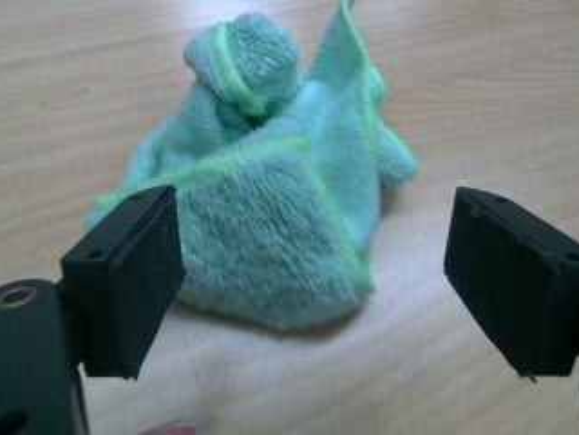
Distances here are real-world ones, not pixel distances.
The estimated distance from the spot at pixel x=306, y=294 to the spot at pixel x=494, y=309 is 6.6 centimeters.
In the real scene, the spot at pixel x=429, y=338 and the spot at pixel x=239, y=263 are separated by 8.5 centimeters, point to point.
By my estimate, the spot at pixel x=306, y=294 is 13.8 centimeters from the camera.
The depth at the spot at pixel x=429, y=338 is 16.0 centimeters.
Between the spot at pixel x=199, y=339 and the spot at pixel x=494, y=309, the lens is nearest to the spot at pixel x=494, y=309.
As for the spot at pixel x=181, y=209 and the spot at pixel x=534, y=211, the farther away is the spot at pixel x=534, y=211.
The camera's distance to the spot at pixel x=239, y=263 comes out to 13.7 centimeters.
